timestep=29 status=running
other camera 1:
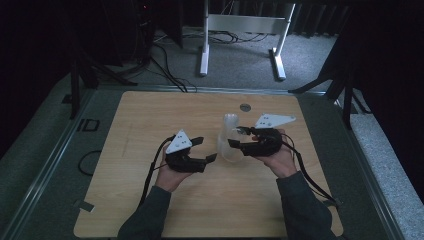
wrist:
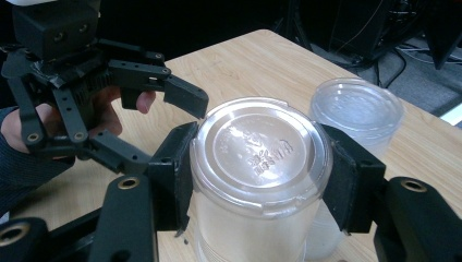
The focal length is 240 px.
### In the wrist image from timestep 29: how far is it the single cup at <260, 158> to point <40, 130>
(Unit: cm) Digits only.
13.6

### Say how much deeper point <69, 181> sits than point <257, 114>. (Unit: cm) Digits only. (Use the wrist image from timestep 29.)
24.4

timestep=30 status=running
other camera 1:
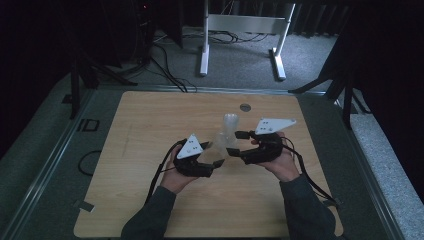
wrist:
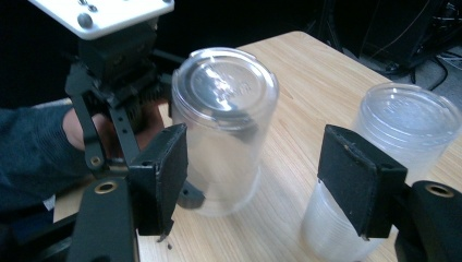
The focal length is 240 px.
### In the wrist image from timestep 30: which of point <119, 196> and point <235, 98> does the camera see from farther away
point <235, 98>

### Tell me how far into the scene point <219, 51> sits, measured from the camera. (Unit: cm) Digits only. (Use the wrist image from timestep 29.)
56.6

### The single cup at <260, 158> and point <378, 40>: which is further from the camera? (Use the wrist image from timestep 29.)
point <378, 40>

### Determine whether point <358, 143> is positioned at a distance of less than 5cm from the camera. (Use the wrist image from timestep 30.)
No.

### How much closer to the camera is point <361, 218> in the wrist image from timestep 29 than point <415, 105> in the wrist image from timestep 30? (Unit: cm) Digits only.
6.3

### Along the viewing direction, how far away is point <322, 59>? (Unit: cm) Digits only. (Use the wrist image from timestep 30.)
52.7

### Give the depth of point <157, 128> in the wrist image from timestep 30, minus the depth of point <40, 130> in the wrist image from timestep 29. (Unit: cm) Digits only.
6.2

